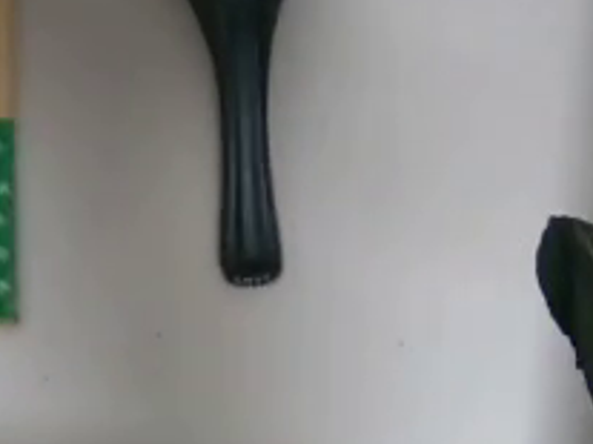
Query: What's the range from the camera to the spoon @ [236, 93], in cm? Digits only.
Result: 32.9
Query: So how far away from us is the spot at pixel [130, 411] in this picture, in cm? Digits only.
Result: 33.2
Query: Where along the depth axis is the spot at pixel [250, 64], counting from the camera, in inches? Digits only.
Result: 12.9
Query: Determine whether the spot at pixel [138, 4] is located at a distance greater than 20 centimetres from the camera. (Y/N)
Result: Y
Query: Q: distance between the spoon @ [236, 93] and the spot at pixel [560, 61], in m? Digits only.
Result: 0.112
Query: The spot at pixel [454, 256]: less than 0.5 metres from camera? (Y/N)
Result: Y
